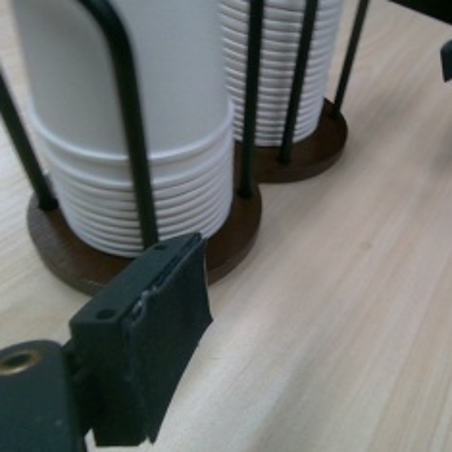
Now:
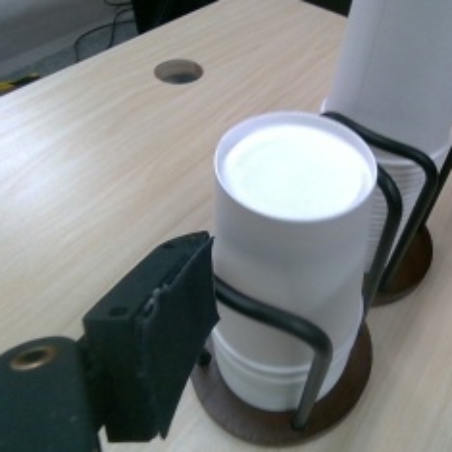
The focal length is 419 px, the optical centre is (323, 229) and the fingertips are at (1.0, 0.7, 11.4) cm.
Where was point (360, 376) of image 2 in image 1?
[240, 239]
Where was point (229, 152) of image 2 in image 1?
out of view
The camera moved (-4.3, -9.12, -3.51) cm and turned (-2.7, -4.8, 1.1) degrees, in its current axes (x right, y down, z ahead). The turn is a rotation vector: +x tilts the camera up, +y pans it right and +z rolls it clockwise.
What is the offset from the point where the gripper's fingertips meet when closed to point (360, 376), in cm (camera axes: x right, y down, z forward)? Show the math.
In image 1: (240, 239)
Lens distortion: small
Corrected for the turn = (240, 239) rotated by (2.7, 4.8, -1.1) degrees = (276, 220)
Shift in y = 220 - 376 = -156 px
Pixels from centre = 220 - 229 = -9 px
Depth = (focal length × move down - pixels from centre × move ahead) / shift = (419 × (-9.12) - (-9) × (-3.51)) / (-156) = (-3821.28 - 31.59) / (-156) = -3852.87 / (-156) = 24.7 cm
Right of the camera = (x - centre x) × depth / focal length = (360 - 323) × 24.7 / 419 = 2.2 cm
Down from the camera = (y - centre y) × depth / focal length = (376 - 229) × 24.7 / 419 = 8.7 cm
From the fingertips = (right, down, depth) - fingertips = (2.2, 8.7, 24.7) - (1.0, 0.7, 11.4) = (1.2, 8.0, 13.3) cm
Between the fingers? no
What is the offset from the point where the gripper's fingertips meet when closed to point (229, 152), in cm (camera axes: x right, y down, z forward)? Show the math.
In image 1: out of view, so can't triangulate
Depth by eye ≈ 14.2 cm
Right of the camera = (x - centre x) × depth / focal length = (229 - 323) × 14.2 / 419 = -3.2 cm
Down from the camera = (y - centre y) × depth / focal length = (152 - 229) × 14.2 / 419 = -2.6 cm
From the fingertips = (right, down, depth) - fingertips = (-3.2, -2.6, 14.2) - (1.0, 0.7, 11.4) = (-4.2, -3.3, 2.8) cm
Between the fingers? no
